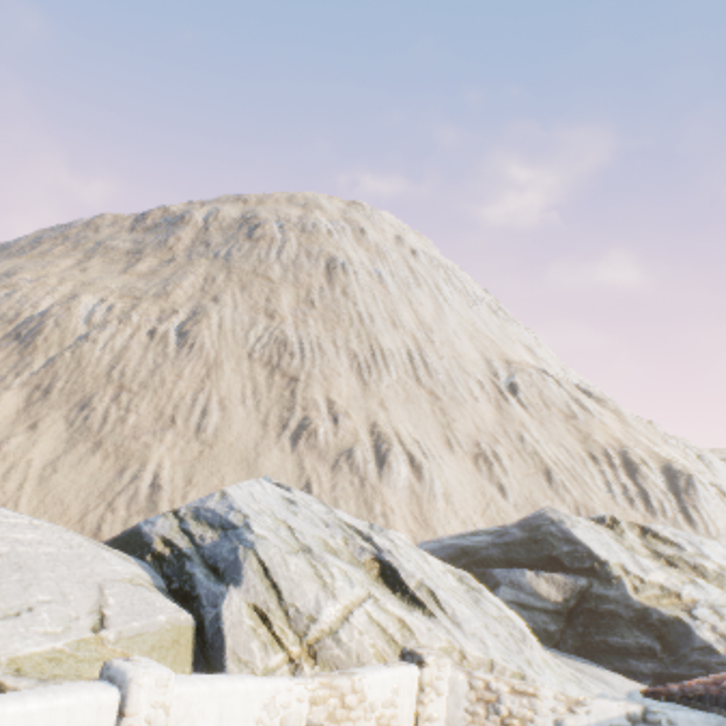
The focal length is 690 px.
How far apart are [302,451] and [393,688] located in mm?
35587

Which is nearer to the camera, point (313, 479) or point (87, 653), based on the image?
point (87, 653)

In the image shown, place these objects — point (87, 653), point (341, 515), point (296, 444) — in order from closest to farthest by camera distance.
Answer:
point (87, 653) < point (341, 515) < point (296, 444)

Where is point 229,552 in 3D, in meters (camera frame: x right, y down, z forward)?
(-2.71, 3.81, 13.41)

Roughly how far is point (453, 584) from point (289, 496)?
5324mm

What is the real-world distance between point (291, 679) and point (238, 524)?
5.50 meters

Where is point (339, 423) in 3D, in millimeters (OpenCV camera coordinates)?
(-2043, 4516, 50595)

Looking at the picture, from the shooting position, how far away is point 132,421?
4637 centimetres

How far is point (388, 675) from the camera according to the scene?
1177cm

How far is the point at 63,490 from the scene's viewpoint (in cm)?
3908

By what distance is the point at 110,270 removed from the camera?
7205cm

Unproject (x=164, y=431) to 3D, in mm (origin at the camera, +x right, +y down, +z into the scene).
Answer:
(-13822, 4850, 45885)

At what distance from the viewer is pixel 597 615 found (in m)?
26.0

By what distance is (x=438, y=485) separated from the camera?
47.8m

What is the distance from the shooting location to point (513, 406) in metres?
63.4

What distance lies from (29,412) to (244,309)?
2294 centimetres

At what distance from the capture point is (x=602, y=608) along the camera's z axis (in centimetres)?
2601

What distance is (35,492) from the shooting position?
126ft

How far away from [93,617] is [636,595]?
67.4ft

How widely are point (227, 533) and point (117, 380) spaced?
1540 inches

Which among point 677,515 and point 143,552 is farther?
point 677,515

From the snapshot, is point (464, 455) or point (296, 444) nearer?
point (296, 444)

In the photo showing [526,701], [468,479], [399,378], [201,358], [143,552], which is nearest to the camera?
[526,701]
